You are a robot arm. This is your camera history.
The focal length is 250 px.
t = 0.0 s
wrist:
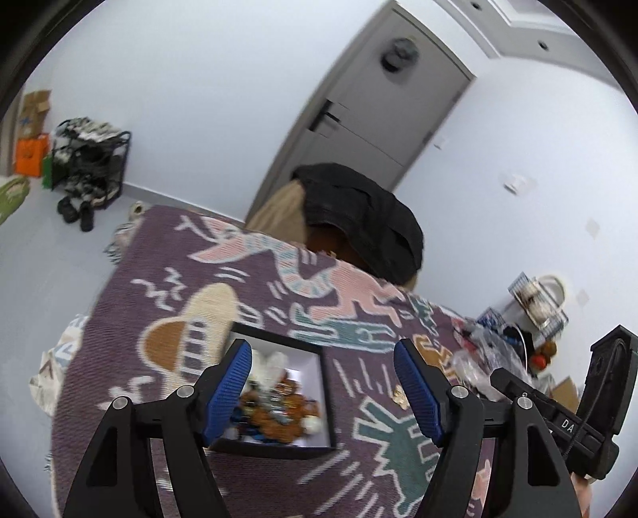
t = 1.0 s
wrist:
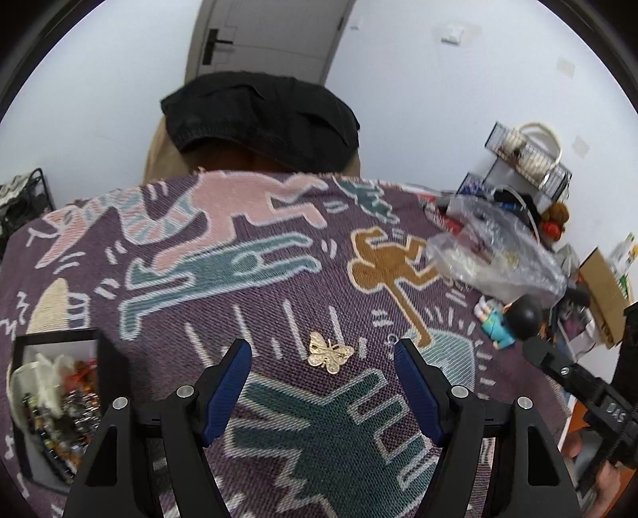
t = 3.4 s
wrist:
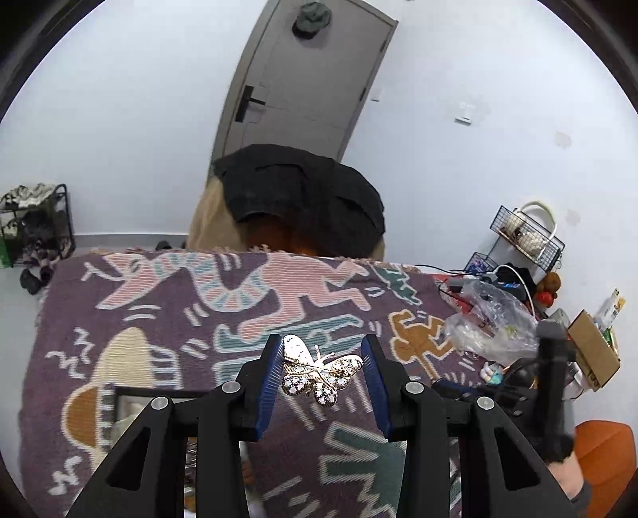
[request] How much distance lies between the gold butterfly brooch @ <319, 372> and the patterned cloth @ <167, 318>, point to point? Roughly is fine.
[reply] My estimate is 23 centimeters.
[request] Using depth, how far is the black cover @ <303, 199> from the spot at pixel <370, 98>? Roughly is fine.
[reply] About 132 centimeters apart.
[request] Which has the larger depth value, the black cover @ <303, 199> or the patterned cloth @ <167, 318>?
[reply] I'd go with the black cover.
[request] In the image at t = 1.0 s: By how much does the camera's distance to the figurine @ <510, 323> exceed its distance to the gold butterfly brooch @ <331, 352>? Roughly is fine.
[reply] by 3 centimeters
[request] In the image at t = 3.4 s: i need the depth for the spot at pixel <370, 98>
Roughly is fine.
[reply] About 133 centimeters.
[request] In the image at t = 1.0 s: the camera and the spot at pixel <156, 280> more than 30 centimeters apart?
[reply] No.
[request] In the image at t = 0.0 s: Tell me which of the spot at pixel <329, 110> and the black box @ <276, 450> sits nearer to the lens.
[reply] The black box @ <276, 450> is the nearer one.
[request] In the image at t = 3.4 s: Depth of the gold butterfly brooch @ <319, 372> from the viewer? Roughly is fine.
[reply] About 12 centimeters.
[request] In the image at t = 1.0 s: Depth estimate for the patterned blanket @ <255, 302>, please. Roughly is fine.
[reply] Its depth is about 23 centimeters.
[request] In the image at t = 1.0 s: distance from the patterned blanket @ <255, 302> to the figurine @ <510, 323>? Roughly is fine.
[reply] ~31 centimeters
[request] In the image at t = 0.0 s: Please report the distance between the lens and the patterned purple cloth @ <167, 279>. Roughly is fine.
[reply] Roughly 27 centimeters.
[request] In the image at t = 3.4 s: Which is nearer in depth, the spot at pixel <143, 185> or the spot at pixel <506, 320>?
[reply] The spot at pixel <506, 320>.
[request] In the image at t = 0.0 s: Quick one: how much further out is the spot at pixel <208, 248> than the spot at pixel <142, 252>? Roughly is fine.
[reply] It's 9 centimeters farther away.
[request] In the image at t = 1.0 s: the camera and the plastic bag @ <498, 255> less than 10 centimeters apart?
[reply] No.
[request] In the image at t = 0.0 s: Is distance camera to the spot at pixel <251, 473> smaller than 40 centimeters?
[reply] Yes.
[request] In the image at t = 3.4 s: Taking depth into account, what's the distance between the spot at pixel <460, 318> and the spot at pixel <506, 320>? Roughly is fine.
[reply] Straight line: 12 centimeters.
